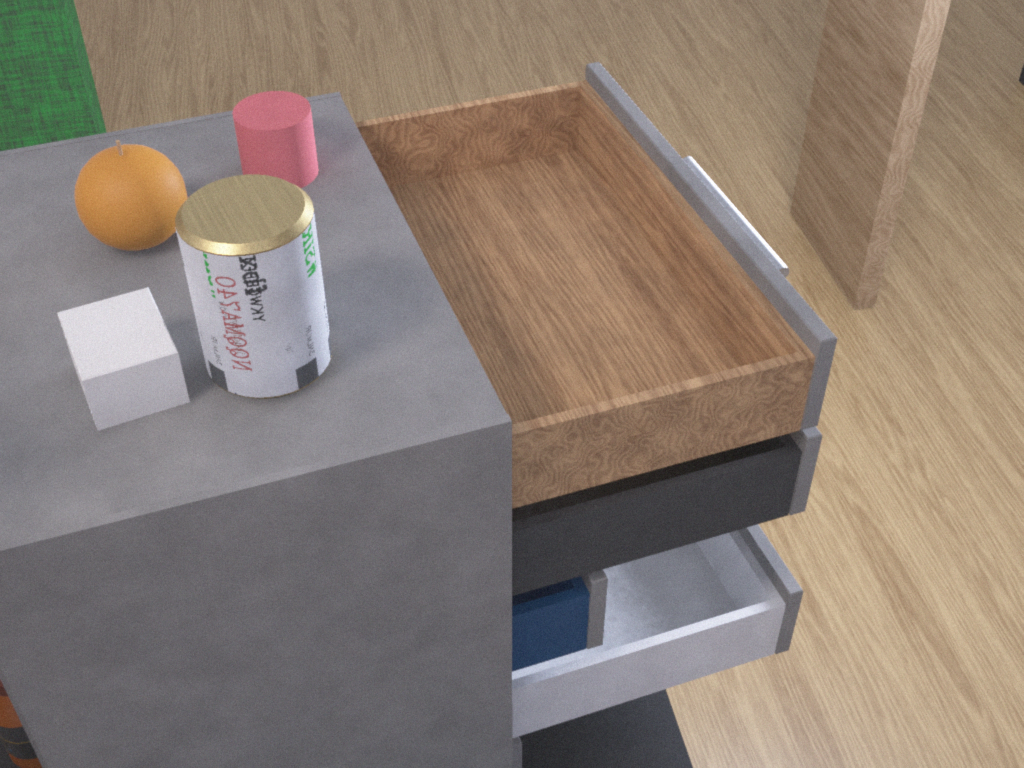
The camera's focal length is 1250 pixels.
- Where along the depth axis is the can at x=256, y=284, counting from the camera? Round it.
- 66 cm
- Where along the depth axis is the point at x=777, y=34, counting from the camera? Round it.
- 343 cm
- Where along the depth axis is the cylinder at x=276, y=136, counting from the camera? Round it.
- 85 cm
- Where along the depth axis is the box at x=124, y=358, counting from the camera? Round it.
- 69 cm
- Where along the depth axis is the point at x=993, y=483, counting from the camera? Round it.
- 218 cm
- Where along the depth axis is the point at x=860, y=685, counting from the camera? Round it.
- 188 cm
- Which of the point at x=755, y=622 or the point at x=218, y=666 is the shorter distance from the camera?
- the point at x=218, y=666
